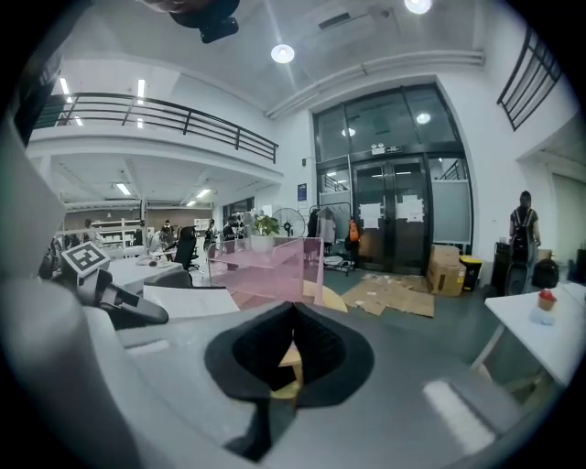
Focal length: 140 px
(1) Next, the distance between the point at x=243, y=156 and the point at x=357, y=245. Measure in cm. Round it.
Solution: 339 cm
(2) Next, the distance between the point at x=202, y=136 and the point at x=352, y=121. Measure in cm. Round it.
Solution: 364 cm
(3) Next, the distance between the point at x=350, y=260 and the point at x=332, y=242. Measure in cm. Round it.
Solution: 63 cm
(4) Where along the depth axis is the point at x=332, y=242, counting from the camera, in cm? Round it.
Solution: 304 cm
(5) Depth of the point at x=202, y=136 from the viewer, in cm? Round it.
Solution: 232 cm
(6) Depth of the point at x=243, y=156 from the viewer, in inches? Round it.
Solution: 113 in
